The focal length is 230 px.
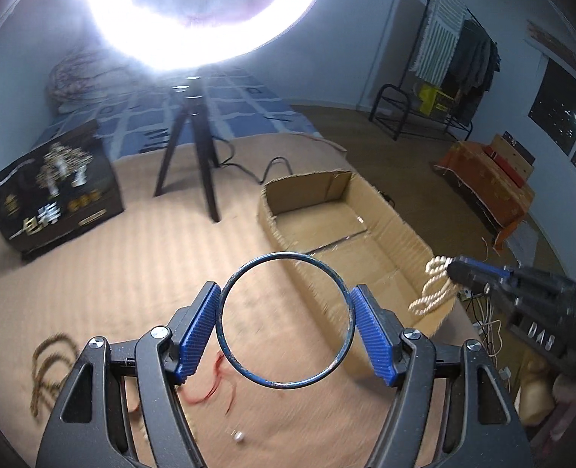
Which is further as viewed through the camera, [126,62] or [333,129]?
[333,129]

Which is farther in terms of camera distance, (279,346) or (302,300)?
(302,300)

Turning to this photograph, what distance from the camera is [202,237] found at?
11.98 inches

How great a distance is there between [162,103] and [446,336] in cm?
96.3

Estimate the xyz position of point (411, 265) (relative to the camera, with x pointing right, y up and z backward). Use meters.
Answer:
(0.179, -0.046, -0.302)

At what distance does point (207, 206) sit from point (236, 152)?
0.540 feet

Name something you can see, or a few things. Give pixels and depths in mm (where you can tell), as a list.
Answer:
- box (268, 211): 266 mm
- strand (432, 290)
- brown rope necklace (45, 366)
- thin dark metal bangle (283, 256)

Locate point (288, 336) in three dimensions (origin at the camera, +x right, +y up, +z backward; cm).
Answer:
(0.0, -11.3, -24.0)

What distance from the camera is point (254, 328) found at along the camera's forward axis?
0.784 feet

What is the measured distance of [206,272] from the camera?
271 mm

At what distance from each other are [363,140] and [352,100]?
678 millimetres

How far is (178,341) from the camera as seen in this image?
0.068 m

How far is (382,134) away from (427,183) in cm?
59.8

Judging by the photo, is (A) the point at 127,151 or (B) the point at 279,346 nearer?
(B) the point at 279,346

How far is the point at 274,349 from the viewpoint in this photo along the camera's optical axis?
8.94 inches

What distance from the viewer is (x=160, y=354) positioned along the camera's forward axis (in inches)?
2.42

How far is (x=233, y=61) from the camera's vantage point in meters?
1.186

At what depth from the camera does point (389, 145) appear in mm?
1472
